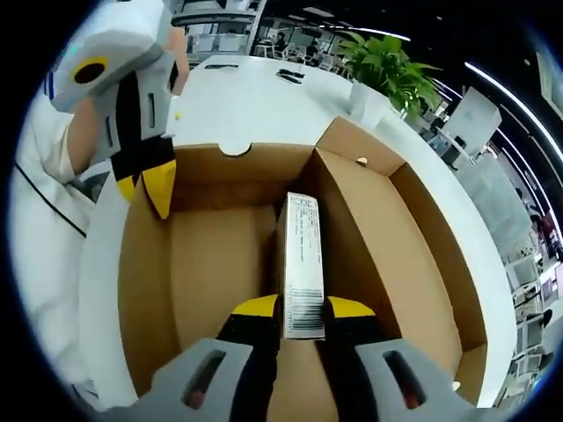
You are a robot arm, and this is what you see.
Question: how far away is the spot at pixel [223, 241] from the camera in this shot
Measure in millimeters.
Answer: ~182 millimeters

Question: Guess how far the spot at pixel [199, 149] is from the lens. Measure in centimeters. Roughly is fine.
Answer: ~13 centimeters

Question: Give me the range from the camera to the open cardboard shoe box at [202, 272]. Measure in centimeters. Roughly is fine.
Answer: ~16 centimeters

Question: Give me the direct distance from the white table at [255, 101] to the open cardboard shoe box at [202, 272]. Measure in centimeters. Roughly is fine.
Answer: ~44 centimeters

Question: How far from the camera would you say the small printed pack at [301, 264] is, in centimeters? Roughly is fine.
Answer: ~12 centimeters

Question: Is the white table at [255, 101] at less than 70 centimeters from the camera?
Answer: yep

